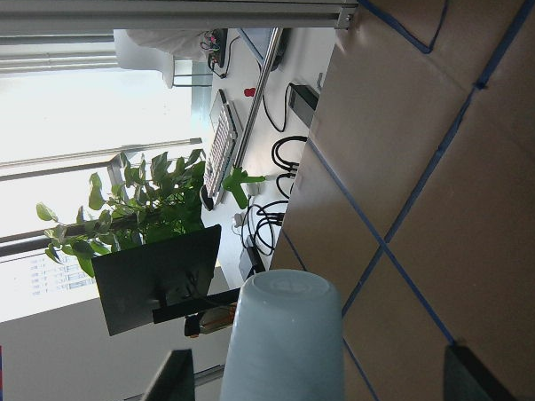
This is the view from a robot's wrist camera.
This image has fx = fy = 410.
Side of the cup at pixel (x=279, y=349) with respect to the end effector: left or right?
Left
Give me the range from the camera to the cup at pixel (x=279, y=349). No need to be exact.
Around 20 cm
